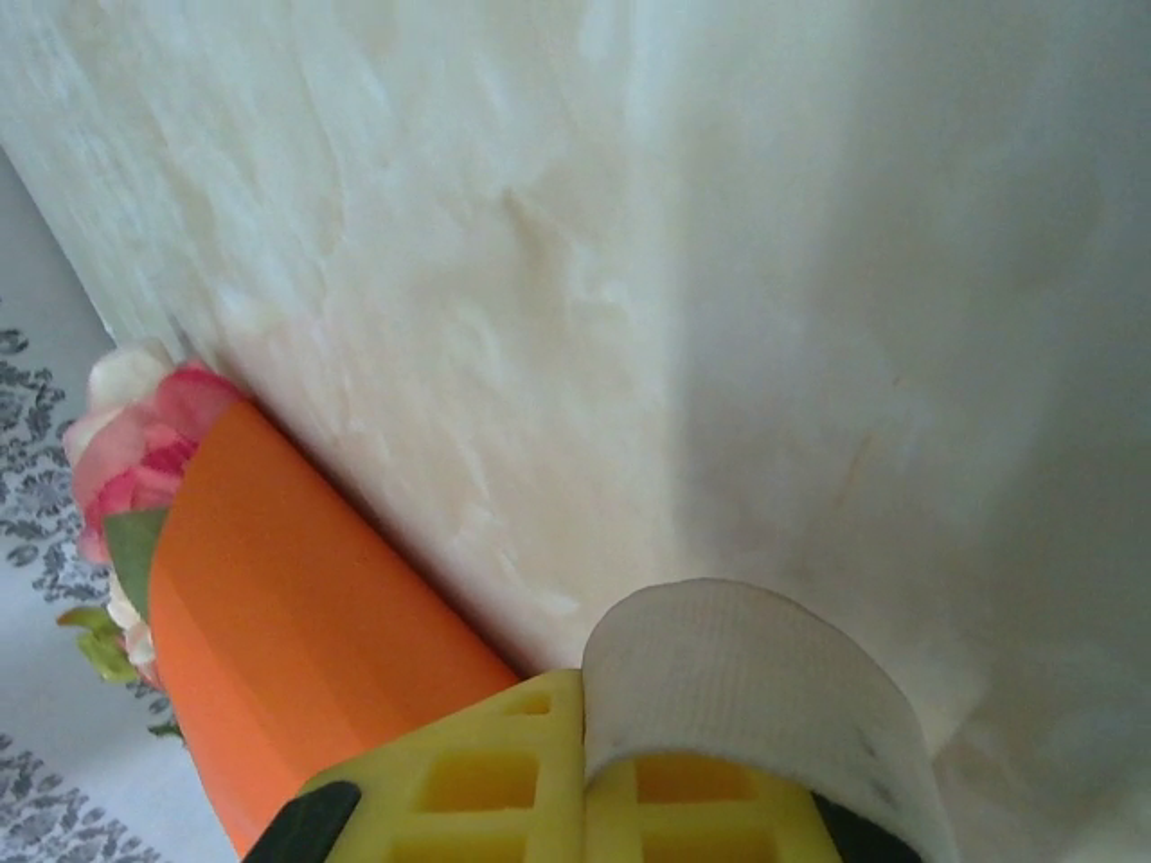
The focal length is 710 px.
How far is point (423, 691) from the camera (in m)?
0.176
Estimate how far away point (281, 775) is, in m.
0.180
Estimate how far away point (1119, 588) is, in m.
0.064
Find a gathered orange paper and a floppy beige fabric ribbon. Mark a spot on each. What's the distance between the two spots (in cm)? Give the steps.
Gathered orange paper: pixel (306, 648), depth ~ 18.2 cm
Floppy beige fabric ribbon: pixel (705, 666), depth ~ 7.5 cm
Gap across the image ~ 8.8 cm
Depth gap = 18.2 - 7.5 = 10.7 cm
Total distance = sqrt(gap across the image**2 + depth gap**2) = sqrt(8.8**2 + 10.7**2) = 13.9 cm
